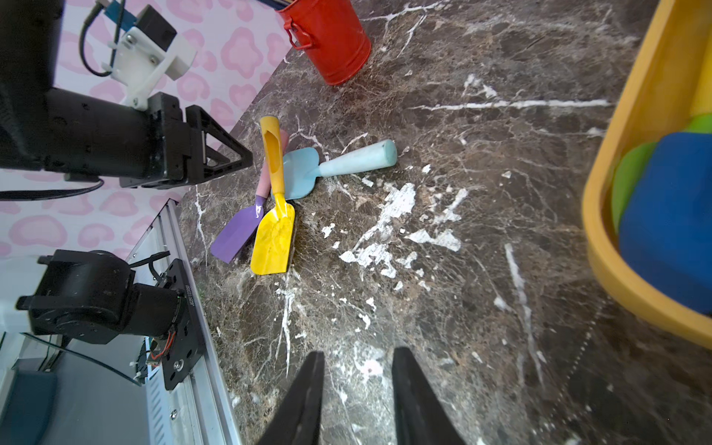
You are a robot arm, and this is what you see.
Q1. Would a sideways shift to the camera's left take the gripper toward or away from the purple shovel @ (241, 227)?
A1. toward

Q2. Turn this picture upside down. Is the purple shovel @ (241, 227) then on the right or left of the pale blue shovel @ (374, 156)?
A2. right

